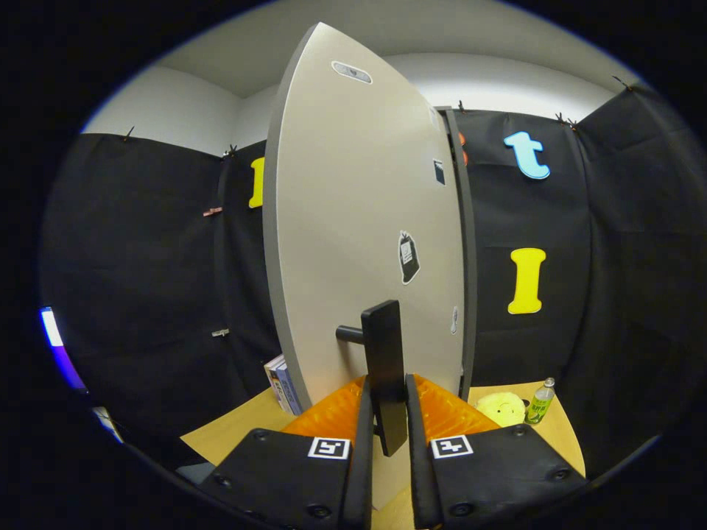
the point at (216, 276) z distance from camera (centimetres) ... 107
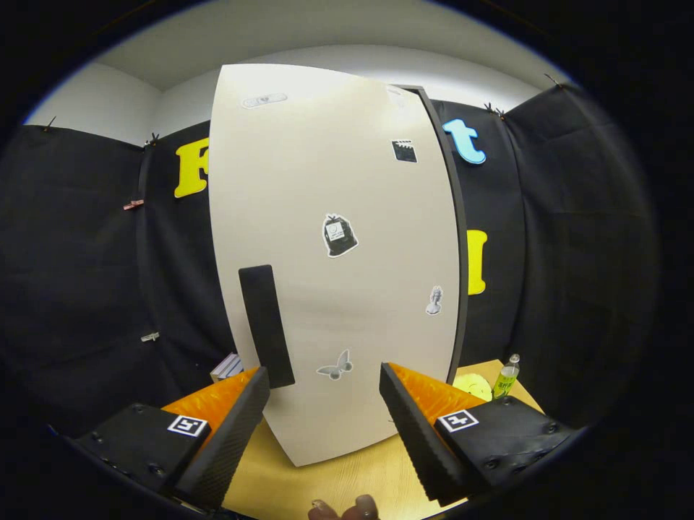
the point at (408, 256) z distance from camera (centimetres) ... 33
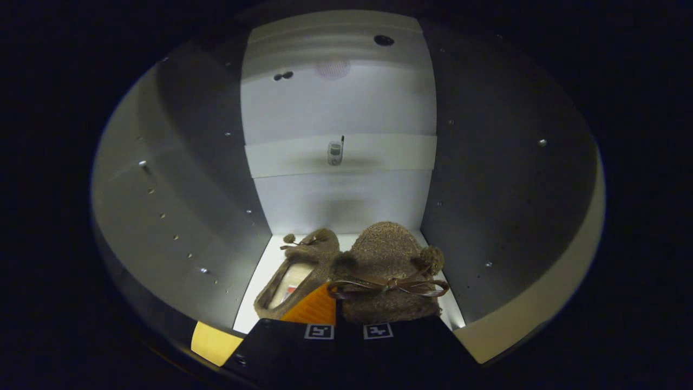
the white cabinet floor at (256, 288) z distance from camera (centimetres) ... 24
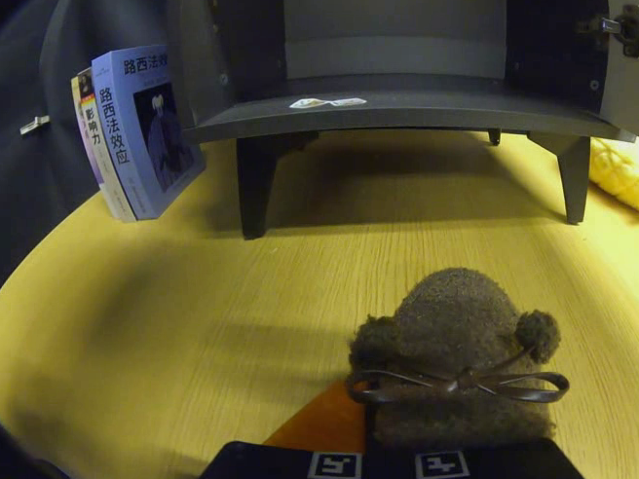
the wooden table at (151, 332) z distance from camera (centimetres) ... 23
